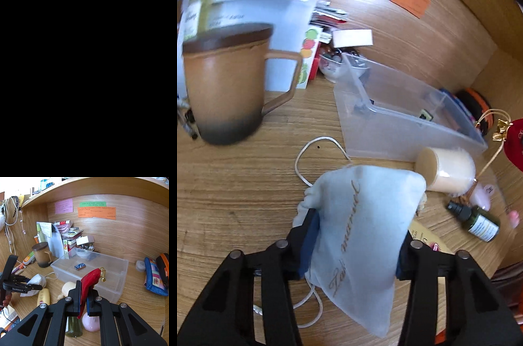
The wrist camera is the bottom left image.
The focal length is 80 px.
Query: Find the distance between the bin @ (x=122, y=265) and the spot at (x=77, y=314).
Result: From the bin @ (x=122, y=265) to the spot at (x=77, y=314) it is 28.8 centimetres.
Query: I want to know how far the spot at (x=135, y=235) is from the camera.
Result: The distance from the camera to the spot at (x=135, y=235) is 31.5 centimetres.
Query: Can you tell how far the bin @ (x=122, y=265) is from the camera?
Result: Judging by eye, the bin @ (x=122, y=265) is 30.3 centimetres from the camera.
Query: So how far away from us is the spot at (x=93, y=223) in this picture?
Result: In camera coordinates, the spot at (x=93, y=223) has a depth of 39.4 centimetres.
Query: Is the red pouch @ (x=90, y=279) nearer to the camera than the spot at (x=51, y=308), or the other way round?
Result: Of the spot at (x=51, y=308) and the red pouch @ (x=90, y=279), the shallower in depth is the spot at (x=51, y=308).
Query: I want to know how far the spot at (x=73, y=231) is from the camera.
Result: The estimated depth of the spot at (x=73, y=231) from the camera is 40.2 centimetres.
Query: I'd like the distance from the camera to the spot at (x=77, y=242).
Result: The picture puts the spot at (x=77, y=242) at a depth of 41.5 centimetres.
